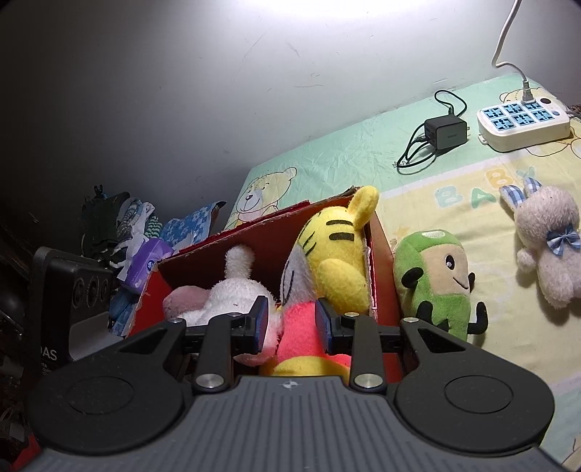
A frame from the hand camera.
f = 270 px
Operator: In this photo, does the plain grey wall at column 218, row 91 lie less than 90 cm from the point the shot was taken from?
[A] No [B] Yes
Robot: [B] Yes
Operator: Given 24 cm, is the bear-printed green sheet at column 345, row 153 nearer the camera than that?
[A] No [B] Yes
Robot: [A] No
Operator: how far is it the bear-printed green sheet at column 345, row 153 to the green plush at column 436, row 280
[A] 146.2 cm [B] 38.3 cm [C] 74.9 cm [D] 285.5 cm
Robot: [B] 38.3 cm
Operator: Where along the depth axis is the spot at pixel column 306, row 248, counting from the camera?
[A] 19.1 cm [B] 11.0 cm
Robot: [A] 19.1 cm
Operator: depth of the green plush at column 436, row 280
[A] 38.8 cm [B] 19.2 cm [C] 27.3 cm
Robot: [B] 19.2 cm
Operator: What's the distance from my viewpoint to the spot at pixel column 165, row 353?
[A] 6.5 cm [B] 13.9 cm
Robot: [A] 6.5 cm
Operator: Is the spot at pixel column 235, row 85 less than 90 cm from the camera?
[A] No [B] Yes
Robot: [B] Yes
